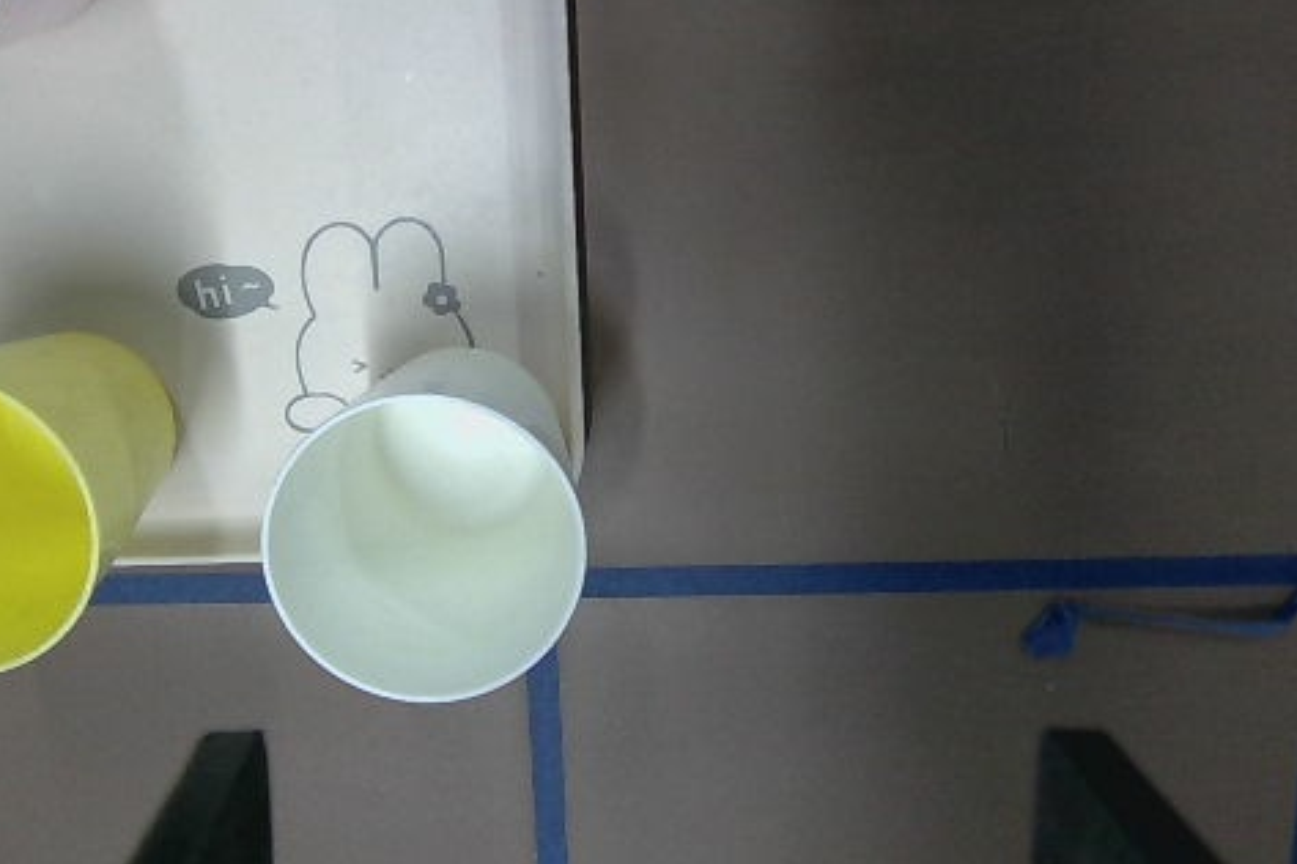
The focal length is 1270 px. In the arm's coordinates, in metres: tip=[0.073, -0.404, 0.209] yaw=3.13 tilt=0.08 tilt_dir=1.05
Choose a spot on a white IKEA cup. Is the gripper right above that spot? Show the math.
White IKEA cup: pixel (423, 530)
Going straight down, the gripper lands at: (642, 362)
Error right in the picture ≈ -0.065 m
Error up in the picture ≈ -0.049 m
Picture right, in the arm's axes = (cos(yaw), sin(yaw)) = (cos(3.13), sin(3.13)) = (-1.000, 0.012)
Picture up, in the arm's axes = (-sin(yaw), cos(yaw)) = (-0.012, -1.000)
Move = error right * picture right + error up * picture up = -0.065 * (-1.000, 0.012) + (-0.049) * (-0.012, -1.000) = (0.066, 0.048) m
Target = tip + move = (0.073, -0.404) + (0.066, 0.048) = (0.139, -0.356) m
Distance to move = sqrt(0.066^2 + 0.048^2) = 0.082 m
Lined up (within 0.02 m)? 0.082 >= 0.02, so no
